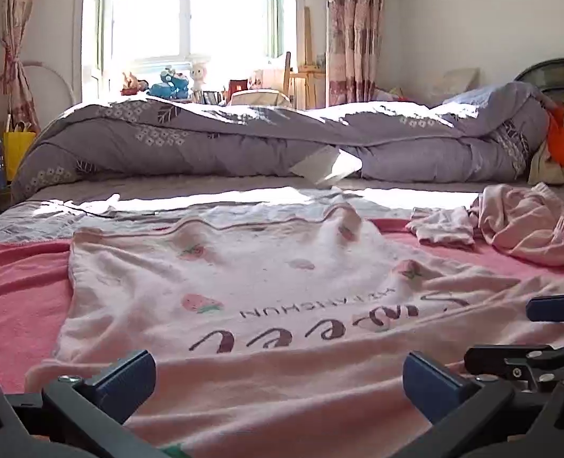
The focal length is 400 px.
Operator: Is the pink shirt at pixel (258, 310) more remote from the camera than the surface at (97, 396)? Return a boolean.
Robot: true
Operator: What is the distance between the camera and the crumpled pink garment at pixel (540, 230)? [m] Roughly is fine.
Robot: approx. 0.43 meters
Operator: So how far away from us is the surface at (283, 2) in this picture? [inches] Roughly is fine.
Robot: approx. 108 inches
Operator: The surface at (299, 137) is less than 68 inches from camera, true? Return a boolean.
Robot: true
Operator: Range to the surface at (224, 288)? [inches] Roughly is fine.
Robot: approx. 13 inches
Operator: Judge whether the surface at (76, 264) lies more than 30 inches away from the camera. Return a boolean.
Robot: false
